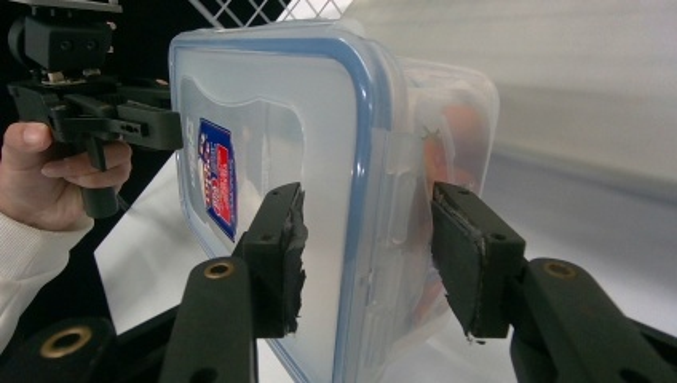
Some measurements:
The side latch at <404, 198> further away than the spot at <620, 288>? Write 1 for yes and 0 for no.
0

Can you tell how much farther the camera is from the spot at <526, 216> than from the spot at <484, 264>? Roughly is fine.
~11 cm.

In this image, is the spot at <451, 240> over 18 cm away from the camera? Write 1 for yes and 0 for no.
0

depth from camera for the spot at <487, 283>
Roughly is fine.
~7 cm.

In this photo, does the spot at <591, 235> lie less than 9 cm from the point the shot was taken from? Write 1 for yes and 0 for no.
0

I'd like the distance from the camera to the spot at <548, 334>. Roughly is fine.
~6 cm.

